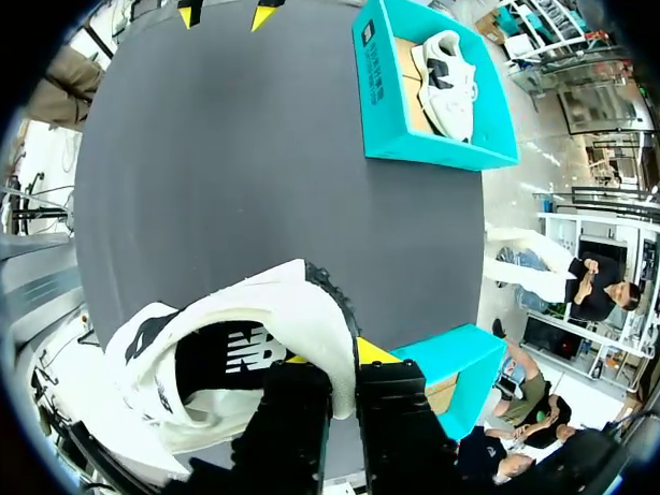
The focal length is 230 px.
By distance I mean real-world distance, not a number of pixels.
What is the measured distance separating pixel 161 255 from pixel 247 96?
316 mm

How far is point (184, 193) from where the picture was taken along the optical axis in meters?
0.316

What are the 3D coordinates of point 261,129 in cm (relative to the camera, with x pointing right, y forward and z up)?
(-11.9, 33.5, 20.1)

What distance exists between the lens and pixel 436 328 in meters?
0.470

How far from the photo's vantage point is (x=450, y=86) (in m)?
0.323

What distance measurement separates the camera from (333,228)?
38.5 cm

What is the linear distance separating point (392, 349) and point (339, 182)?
0.362 m

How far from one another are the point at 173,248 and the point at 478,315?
6.747 feet

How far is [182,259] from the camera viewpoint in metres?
0.328

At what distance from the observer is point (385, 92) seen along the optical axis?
27.8 centimetres

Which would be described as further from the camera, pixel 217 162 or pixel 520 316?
pixel 520 316

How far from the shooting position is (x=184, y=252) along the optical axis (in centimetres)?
32.8

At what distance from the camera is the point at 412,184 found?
0.411 meters

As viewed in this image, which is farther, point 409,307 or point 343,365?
point 409,307

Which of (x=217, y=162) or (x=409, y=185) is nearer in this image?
(x=217, y=162)

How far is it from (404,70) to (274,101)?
0.302 meters

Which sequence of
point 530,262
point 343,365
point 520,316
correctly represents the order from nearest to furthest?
point 343,365 → point 530,262 → point 520,316

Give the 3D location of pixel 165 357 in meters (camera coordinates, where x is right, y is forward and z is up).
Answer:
(-0.087, 0.083, -0.055)

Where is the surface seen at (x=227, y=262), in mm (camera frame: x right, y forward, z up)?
(-171, 349, -24)

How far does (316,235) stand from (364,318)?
0.185 m

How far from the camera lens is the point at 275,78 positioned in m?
0.326

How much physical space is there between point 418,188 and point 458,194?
0.117 metres

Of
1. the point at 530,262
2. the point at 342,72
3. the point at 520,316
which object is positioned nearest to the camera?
the point at 342,72
